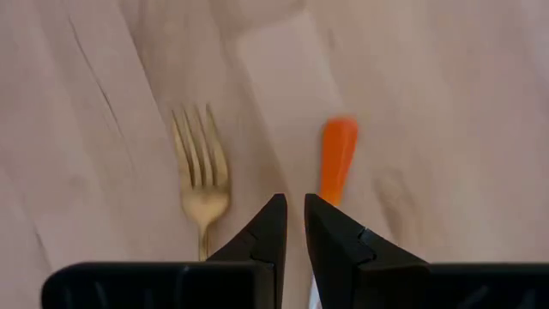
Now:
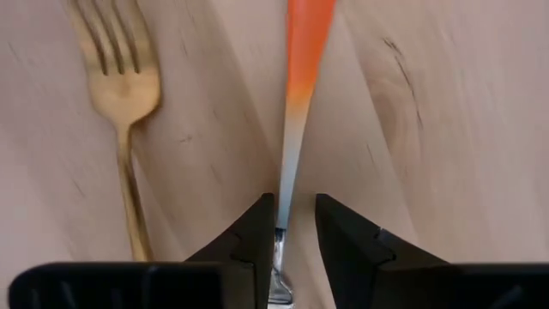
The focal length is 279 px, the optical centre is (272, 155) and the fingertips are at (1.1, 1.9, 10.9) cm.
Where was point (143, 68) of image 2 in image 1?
[219, 183]
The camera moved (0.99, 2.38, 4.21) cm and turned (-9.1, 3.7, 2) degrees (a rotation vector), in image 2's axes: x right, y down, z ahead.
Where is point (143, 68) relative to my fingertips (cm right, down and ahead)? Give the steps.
Match in image 1: (219, 183)
Lens distortion: small
Corrected for the turn = (219, 183) rotated by (9.1, -3.7, -2) degrees = (201, 141)
Parallax in y = 141 - 68 = 73 px
Pixels from centre = 141 - 155 = -14 px
Depth = (focal length * move down - pixels from centre * move ahead) / parallax = (279 * 2.38 - (-14) * 4.21) / 73 = (664.02 - (-58.94)) / 73 = 722.96 / 73 = 9.9 cm
Right of the camera = (x - centre x) * depth / focal length = (143 - 272) * 9.9 / 279 = -4.6 cm
Down from the camera = (y - centre y) * depth / focal length = (68 - 155) * 9.9 / 279 = -3.1 cm
Offset = (right, down, depth) - fingertips = (-4.6, -3.1, 9.9) - (1.1, 1.9, 10.9) = (-5.7, -5.0, -1.0) cm
Between the fingers? no
